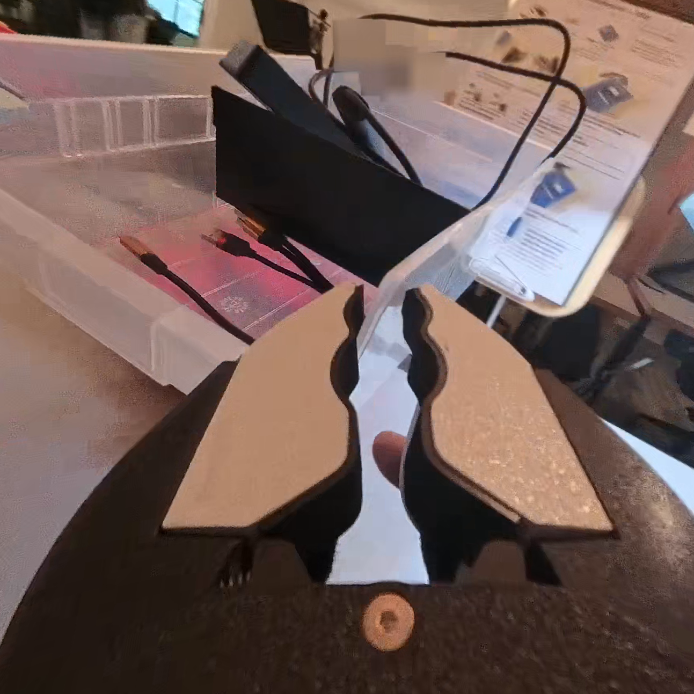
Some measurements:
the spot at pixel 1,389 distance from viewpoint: 38 cm
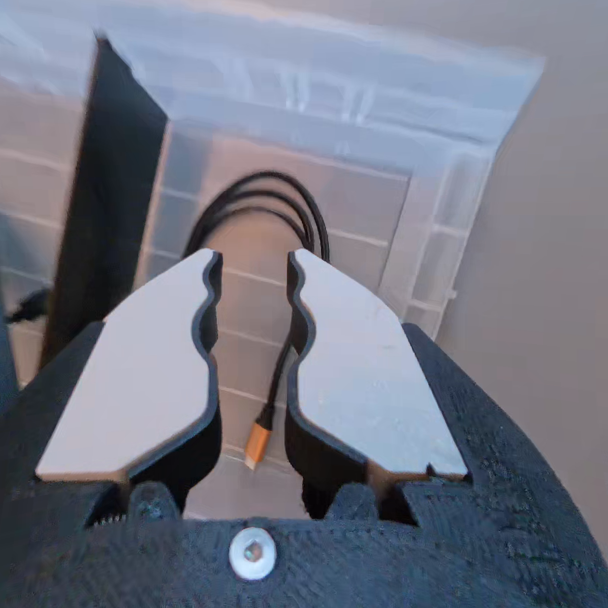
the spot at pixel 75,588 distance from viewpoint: 5 cm
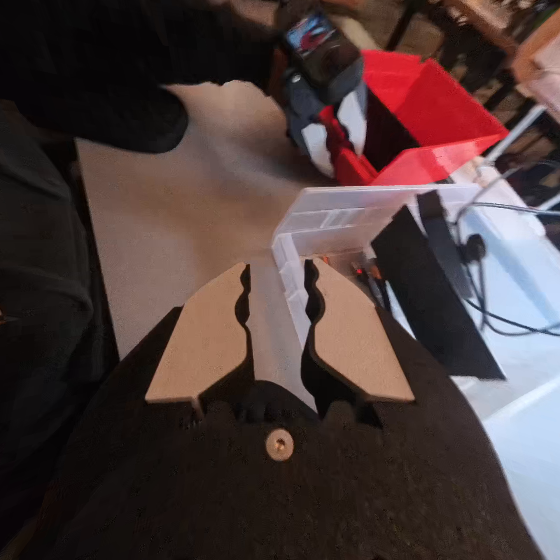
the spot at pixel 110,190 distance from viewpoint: 27 cm
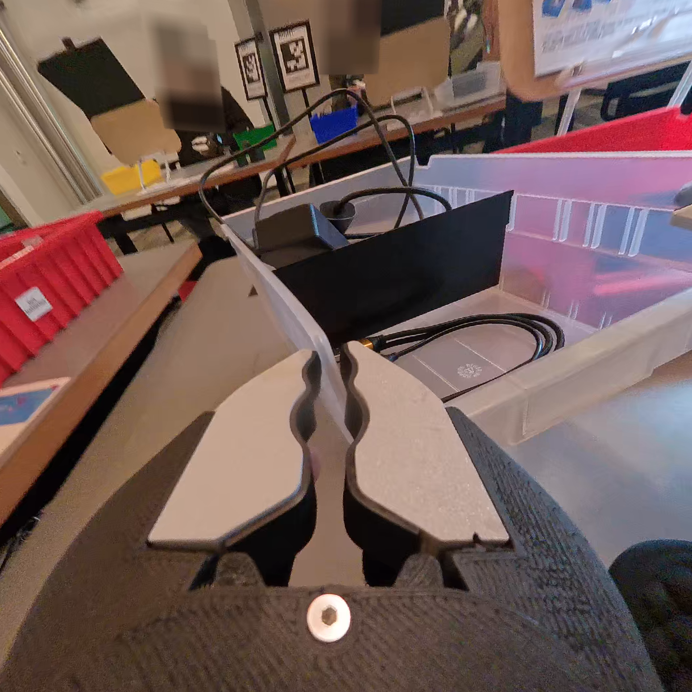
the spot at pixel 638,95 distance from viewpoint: 200 cm
